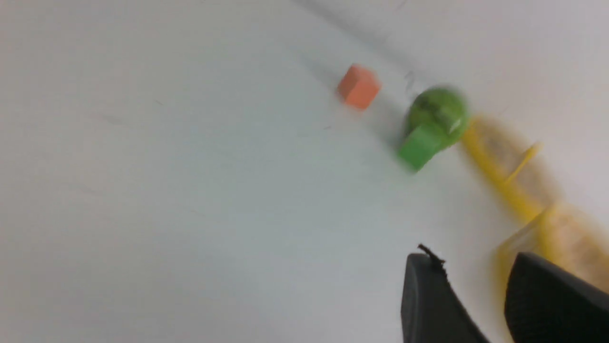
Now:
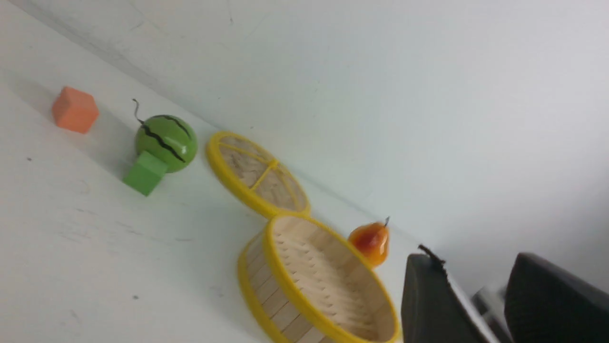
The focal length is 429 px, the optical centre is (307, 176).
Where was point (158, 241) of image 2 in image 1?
[434, 212]
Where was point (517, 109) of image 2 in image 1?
out of view
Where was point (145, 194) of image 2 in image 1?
[416, 170]
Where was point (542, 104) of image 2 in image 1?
out of view
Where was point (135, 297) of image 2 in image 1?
hidden
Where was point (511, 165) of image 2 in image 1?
out of view
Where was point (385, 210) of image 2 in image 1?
out of view
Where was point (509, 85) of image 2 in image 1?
out of view
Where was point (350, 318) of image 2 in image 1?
out of view
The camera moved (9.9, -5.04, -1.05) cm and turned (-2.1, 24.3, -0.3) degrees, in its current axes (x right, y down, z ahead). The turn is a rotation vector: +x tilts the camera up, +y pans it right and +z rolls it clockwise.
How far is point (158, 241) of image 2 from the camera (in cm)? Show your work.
Match in image 1: (434, 212)
Lens distortion: small
With the camera's turn undone = (434, 212) rotated by (2.1, -24.3, 0.3) degrees = (248, 195)
Parallax in x = 248 − 158 = 90 px
Pixels from centre = 248 − 307 = -59 px
Depth = (focal length × move right − pixels from centre × move ahead) / parallax = (429 × 9.9 − (-59) × (-1.05)) / 90 = (4247.1 − 61.95) / 90 = 4185.15 / 90 = 46.5 cm
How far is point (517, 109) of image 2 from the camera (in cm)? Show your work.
Match in image 1: out of view, so can't triangulate
Depth ≈ 94.3 cm
